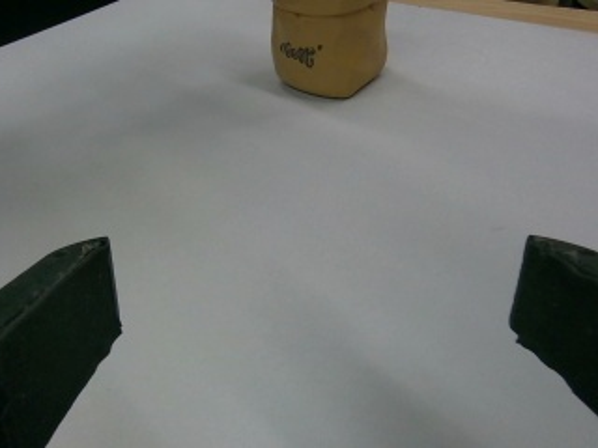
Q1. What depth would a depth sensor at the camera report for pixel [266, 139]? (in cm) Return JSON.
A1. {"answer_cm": 26.9}

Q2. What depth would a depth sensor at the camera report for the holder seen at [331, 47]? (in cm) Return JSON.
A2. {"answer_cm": 26.5}

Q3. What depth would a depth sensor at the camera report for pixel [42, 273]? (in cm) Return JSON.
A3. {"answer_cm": 6.9}

